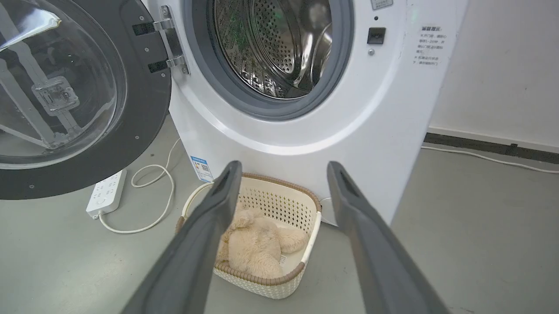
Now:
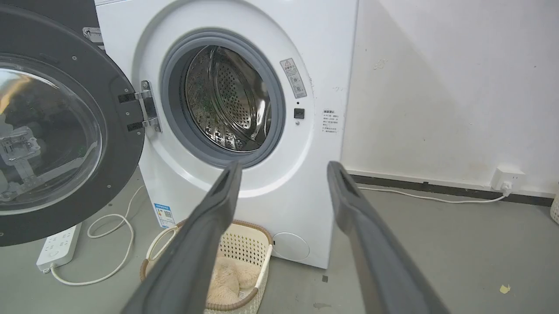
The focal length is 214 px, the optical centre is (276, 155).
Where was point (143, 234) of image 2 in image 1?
[183, 186]
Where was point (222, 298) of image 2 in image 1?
[263, 266]
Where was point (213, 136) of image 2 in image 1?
[250, 81]
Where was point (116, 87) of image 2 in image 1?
[129, 14]
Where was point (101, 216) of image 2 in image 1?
[144, 166]
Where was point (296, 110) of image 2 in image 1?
[372, 30]
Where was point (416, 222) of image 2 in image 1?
[497, 193]
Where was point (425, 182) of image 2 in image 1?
[513, 144]
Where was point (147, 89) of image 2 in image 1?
[168, 17]
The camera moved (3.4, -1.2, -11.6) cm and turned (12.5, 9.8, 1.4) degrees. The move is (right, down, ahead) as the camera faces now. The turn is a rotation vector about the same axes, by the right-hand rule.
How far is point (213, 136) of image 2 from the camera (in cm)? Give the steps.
Same point in image 1: (250, 81)
Lens distortion: small
Without the rotation = (250, 81) rotated by (-12.5, -9.8, -1.4) degrees = (213, 130)
Parallax in y = 130 - 136 = -6 px, too small to triangulate
Depth by eye: about 74.9 cm
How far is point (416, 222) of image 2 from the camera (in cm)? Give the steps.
Same point in image 1: (497, 193)
Lens distortion: too large to triangulate
Depth by eye: about 81.6 cm
